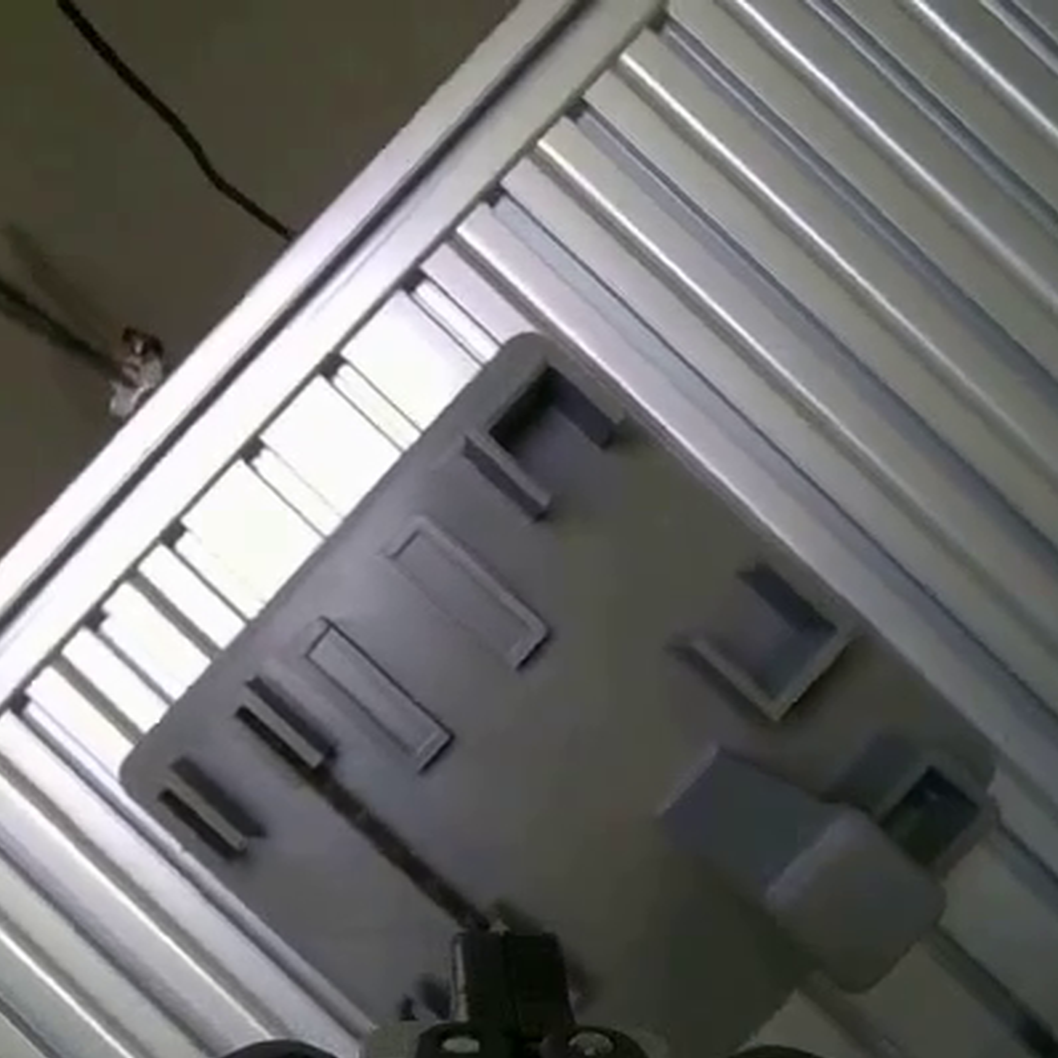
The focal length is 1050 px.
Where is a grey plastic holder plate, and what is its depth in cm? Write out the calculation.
Pixel: (463, 711)
Endpoints: (320, 550), (794, 981)
Size in pixels = sqrt((794 - 320)^2 + (981 - 550)^2) = 641 px
Actual size: about 21.4 cm
Distance = focal length * actual size / size in pixels = 1050 * 21.4 / 641 = 35.1 cm
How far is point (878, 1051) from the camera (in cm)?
35.5
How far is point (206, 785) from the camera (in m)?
0.346
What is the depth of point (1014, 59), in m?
0.344
